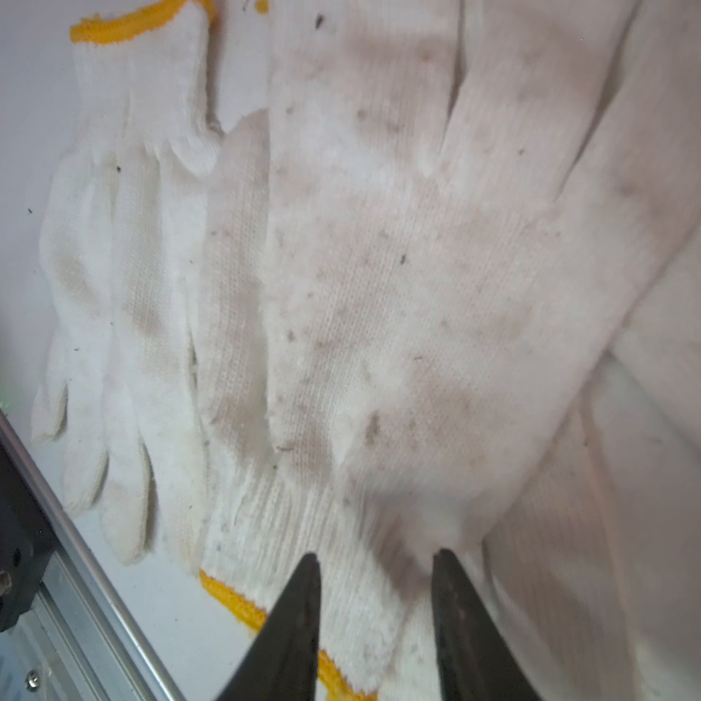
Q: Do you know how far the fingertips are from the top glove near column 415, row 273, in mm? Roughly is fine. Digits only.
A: 70
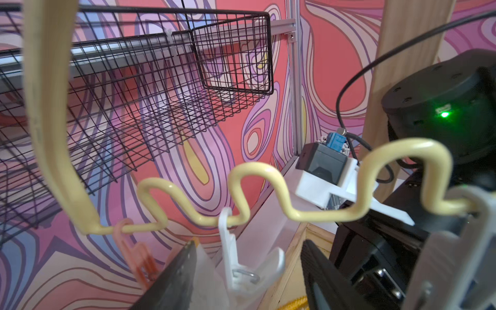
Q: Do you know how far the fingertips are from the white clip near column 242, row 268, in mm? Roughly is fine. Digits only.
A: 11
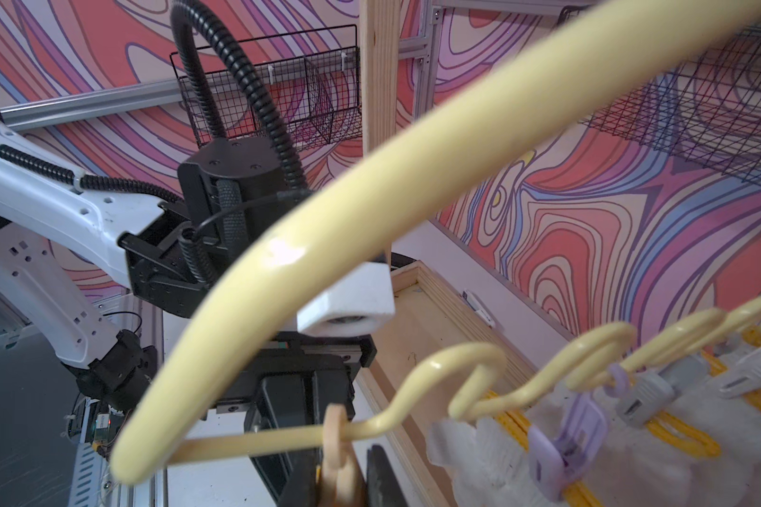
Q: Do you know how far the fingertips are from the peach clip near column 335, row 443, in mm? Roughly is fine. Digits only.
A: 25
